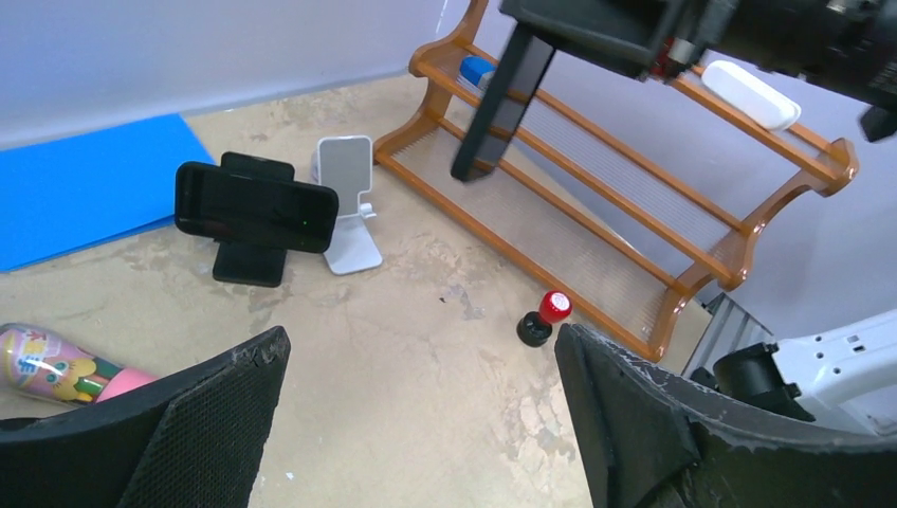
**With a gradient filter shading the lower part of the frame, which of the phone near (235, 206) or the pink bottle near (60, 375) receives heavier shading?**
the pink bottle

**If objects in the photo were listed from top to bottom, which of the pink bottle near (60, 375) or the phone would come later?**
the pink bottle

**If someone behind the camera can't find the phone, should I say check to the right or left of the pink bottle near (60, 375)?**
right

**To have a horizontal scan of the image reach the phone before the pink bottle near (60, 375), should it begin at the right or left edge?**
right

